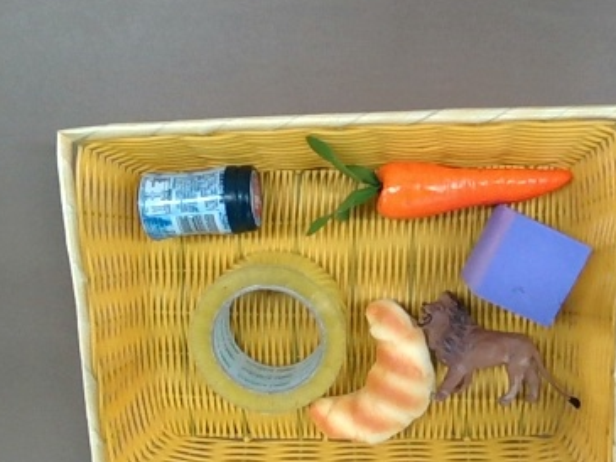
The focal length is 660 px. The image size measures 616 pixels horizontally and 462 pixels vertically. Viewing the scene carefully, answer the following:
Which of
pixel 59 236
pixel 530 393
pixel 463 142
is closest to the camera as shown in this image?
pixel 463 142

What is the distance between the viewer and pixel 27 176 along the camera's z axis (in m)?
0.524

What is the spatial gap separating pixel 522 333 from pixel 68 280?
35.7 cm

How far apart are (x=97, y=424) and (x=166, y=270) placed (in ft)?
0.402

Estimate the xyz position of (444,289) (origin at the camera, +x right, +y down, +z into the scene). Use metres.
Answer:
(0.105, 0.045, 0.495)

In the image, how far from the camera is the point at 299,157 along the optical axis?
47.3cm

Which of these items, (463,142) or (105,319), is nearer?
(463,142)

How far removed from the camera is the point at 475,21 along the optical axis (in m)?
0.469

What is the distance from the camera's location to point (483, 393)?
0.496 m

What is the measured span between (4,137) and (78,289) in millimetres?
146

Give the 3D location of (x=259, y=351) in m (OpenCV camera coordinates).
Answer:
(-0.038, 0.096, 0.520)

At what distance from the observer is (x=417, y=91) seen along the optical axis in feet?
1.574

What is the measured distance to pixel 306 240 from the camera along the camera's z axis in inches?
19.78

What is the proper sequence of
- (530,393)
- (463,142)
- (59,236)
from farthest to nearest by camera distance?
(59,236) > (530,393) > (463,142)

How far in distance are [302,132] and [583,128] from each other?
18.6 cm

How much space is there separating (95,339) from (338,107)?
24.1 centimetres

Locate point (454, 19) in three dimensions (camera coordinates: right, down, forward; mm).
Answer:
(107, -153, 471)

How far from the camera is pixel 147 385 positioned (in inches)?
20.82

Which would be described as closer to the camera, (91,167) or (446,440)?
(91,167)

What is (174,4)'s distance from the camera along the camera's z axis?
1.621ft

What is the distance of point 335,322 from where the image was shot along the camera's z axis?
0.457m

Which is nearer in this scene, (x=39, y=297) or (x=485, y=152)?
(x=485, y=152)

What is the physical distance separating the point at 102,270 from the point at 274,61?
19.6cm
